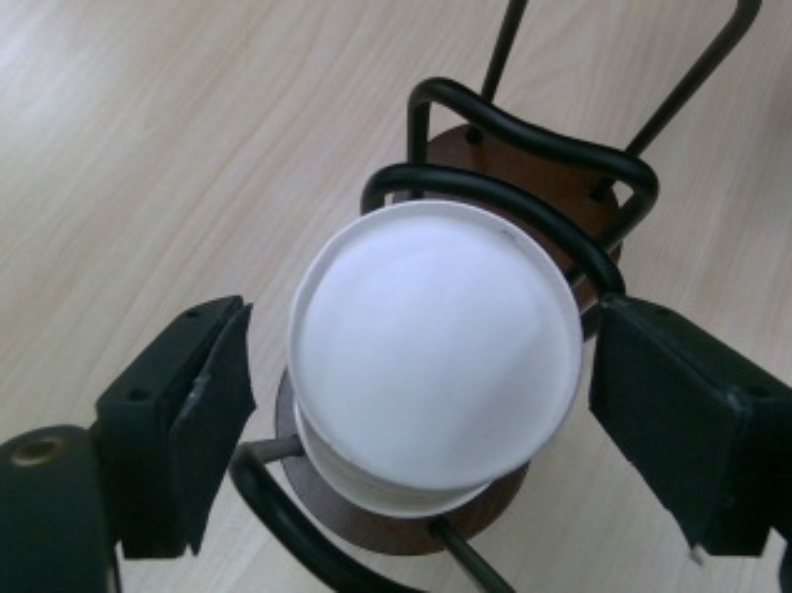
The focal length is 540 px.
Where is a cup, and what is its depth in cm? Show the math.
Pixel: (433, 346)
Edge pixels: (344, 229), (506, 472)
Size in pixels = √((506 − 344)² + (472 − 229)²) = 292 px
Physical size ≈ 5.5 cm
Distance = focal length × physical size / size in pixels = 540 × 5.5 / 292 = 10.2 cm
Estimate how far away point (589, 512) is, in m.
0.220
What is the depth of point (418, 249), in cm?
10.6
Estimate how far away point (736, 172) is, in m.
0.267
